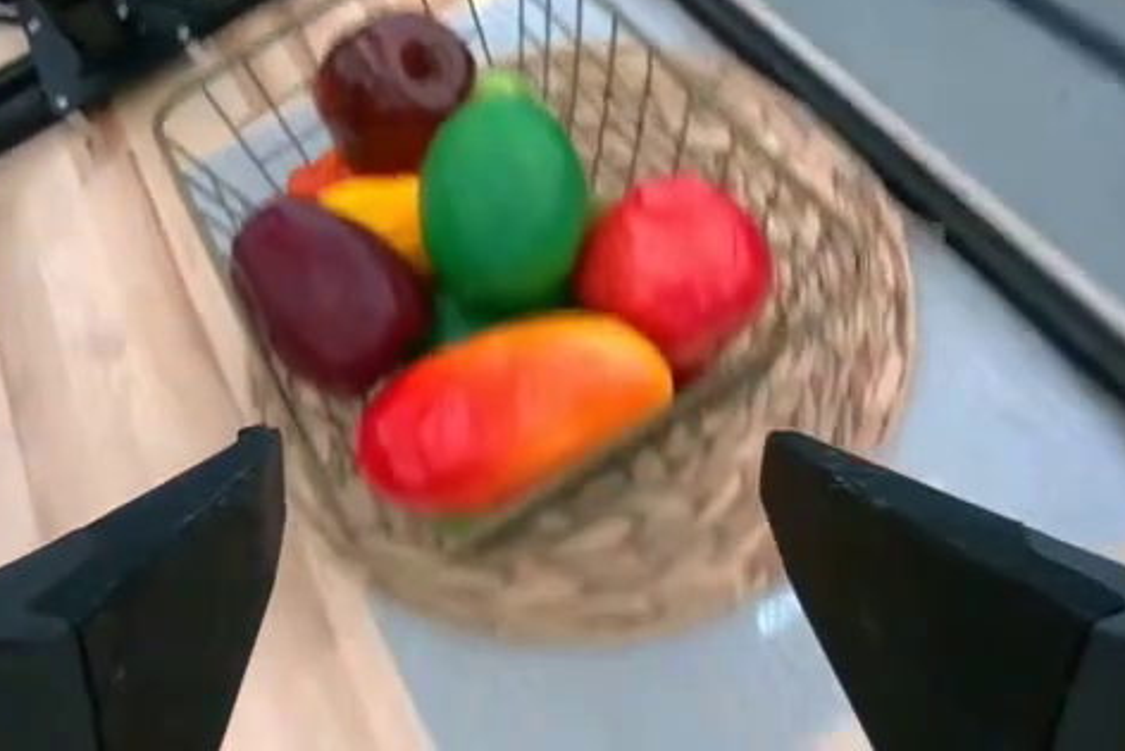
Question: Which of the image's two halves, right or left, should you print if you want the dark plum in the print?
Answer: left

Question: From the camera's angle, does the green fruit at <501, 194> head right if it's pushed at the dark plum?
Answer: no

